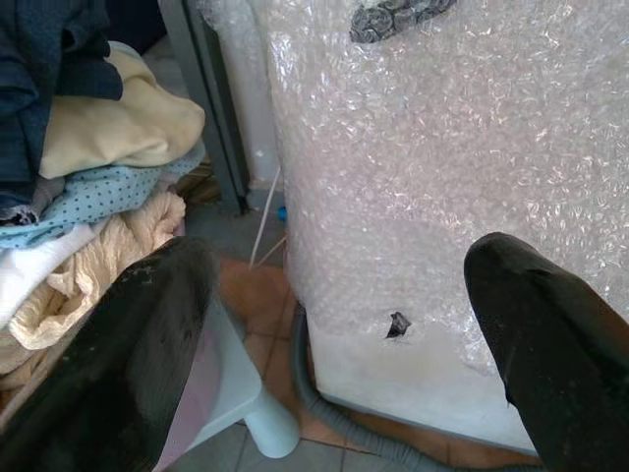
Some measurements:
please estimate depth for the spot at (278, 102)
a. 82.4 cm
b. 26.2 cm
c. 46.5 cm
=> b
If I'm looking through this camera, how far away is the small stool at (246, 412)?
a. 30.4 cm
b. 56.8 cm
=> b
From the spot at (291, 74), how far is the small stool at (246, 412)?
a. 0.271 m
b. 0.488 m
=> b
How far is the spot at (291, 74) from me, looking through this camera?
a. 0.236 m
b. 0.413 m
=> a
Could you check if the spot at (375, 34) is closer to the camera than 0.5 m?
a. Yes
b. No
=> a
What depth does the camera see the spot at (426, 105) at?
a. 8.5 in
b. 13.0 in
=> a
